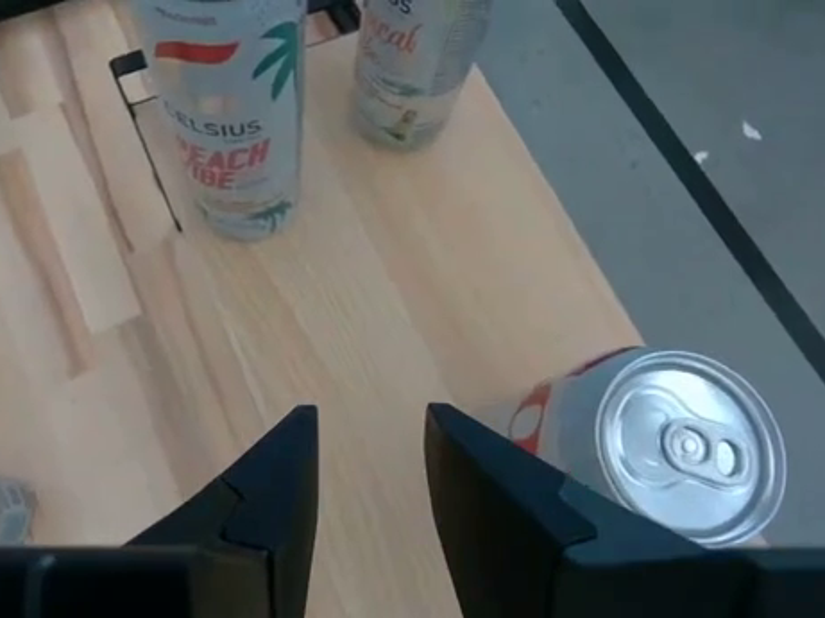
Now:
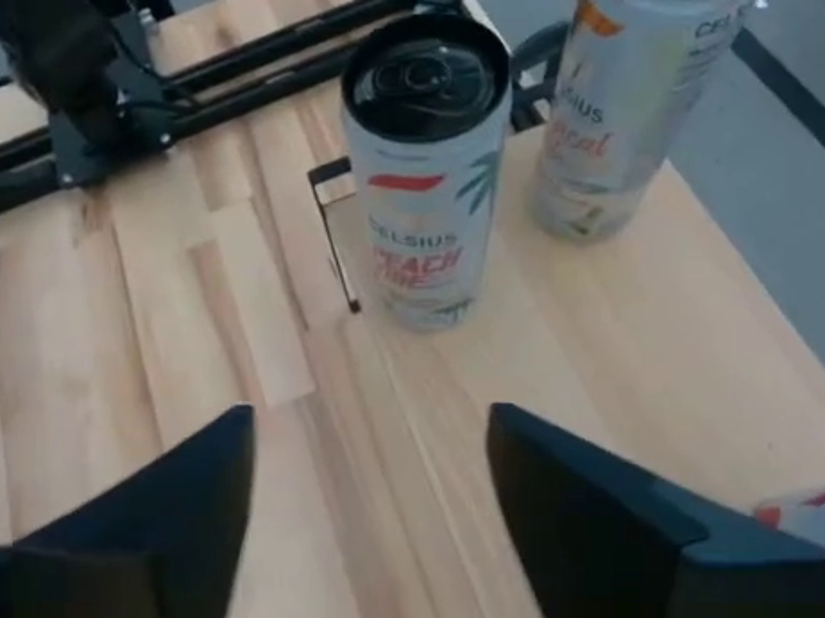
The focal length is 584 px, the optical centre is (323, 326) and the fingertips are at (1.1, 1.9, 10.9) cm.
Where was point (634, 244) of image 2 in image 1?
[448, 156]
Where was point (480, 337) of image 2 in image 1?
[301, 248]
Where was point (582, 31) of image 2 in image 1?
out of view
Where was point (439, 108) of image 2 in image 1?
out of view
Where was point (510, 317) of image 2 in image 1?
[331, 228]
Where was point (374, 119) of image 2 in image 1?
out of view
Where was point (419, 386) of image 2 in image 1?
[239, 298]
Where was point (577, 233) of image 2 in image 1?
[393, 139]
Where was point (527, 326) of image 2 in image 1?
[348, 238]
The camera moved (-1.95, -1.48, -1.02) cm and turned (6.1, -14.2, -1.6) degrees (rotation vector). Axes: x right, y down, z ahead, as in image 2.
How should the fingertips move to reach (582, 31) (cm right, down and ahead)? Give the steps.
Match in image 1: out of view, so can't triangulate
Depth ~ 21.6 cm
Right of the camera = (x - centre x) * depth / focal length = (582 - 323) * 21.6 / 584 = 9.6 cm
Down from the camera = (y - centre y) * depth / focal length = (31 - 326) * 21.6 / 584 = -10.9 cm
From the fingertips = (right, down, depth) - fingertips = (9.6, -10.9, 21.6) - (1.1, 1.9, 10.9) = (8.5, -12.8, 10.7) cm
Between the fingers? no
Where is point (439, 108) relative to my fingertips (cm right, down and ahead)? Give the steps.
Match in image 1: out of view, so can't triangulate
Depth ~ 18.3 cm
Right of the camera = (x - centre x) * depth / focal length = (439 - 323) * 18.3 / 584 = 3.6 cm
Down from the camera = (y - centre y) * depth / focal length = (108 - 326) * 18.3 / 584 = -6.8 cm
From the fingertips = (right, down, depth) - fingertips = (3.6, -6.8, 18.3) - (1.1, 1.9, 10.9) = (2.5, -8.7, 7.4) cm
Between the fingers? no
